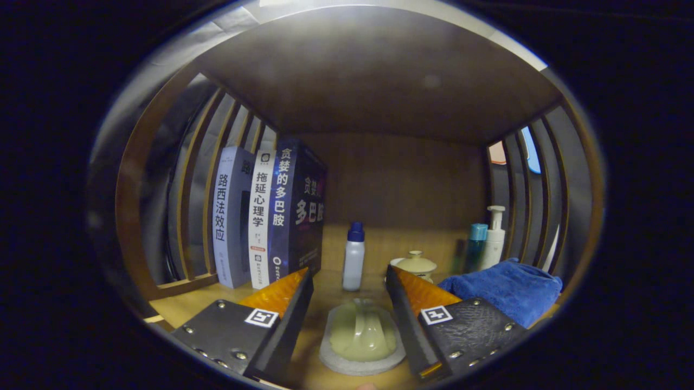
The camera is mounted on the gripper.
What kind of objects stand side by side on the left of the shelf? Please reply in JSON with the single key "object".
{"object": "books"}
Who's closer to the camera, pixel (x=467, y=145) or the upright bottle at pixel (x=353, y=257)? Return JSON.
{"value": "upright bottle at pixel (x=353, y=257)"}
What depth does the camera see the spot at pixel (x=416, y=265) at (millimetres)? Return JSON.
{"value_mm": 254}
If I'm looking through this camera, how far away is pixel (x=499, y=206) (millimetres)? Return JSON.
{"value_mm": 255}
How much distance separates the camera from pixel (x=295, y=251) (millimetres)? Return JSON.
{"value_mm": 239}
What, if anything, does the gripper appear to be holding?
The gripper's jaws are open and do not appear to be holding anything.
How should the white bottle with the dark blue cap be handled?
Grasp its body gently, keeping it upright.
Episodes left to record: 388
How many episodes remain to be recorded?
388 episodes
